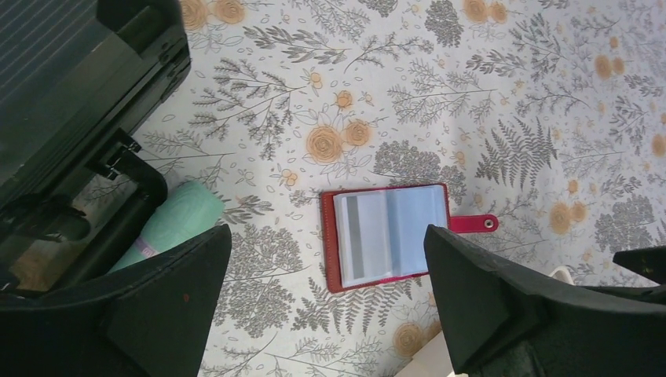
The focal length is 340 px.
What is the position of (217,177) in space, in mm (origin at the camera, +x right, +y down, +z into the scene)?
(-110, -14, 316)

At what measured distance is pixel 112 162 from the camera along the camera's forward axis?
24.8cm

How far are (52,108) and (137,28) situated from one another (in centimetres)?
6.5

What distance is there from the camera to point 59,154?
0.663ft

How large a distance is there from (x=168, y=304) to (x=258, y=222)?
0.237 m

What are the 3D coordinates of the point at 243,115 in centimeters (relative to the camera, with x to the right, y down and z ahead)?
(-8.8, -7.5, 32.8)

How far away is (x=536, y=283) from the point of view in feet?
0.271

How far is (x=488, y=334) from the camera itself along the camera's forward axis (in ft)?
0.297

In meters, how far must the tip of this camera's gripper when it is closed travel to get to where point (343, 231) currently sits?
0.199

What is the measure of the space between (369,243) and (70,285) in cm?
25.9

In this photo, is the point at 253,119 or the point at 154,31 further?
the point at 253,119

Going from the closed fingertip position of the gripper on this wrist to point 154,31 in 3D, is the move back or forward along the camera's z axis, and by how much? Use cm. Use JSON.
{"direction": "forward", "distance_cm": 5.7}

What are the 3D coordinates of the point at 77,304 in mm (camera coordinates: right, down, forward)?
(-47, 21, 61)

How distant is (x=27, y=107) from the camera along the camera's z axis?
0.575 ft

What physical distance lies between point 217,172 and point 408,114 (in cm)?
22.3

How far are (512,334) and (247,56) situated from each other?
0.329 meters

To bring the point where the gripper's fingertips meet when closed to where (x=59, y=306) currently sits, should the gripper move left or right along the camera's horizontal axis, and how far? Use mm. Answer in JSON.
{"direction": "left", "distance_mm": 45}

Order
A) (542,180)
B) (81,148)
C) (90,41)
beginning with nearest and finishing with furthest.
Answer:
(90,41) → (81,148) → (542,180)

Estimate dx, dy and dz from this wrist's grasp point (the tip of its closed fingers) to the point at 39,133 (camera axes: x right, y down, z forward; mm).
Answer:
(-158, -51, 32)

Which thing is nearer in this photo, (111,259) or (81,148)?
(81,148)

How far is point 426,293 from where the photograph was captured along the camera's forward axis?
0.392 meters

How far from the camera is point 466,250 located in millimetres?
110

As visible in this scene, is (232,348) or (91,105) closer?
(91,105)

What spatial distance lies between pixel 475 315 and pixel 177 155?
11.20 inches

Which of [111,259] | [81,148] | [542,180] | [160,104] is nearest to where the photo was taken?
[81,148]

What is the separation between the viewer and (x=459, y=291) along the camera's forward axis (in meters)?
0.111

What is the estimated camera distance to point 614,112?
0.539 meters
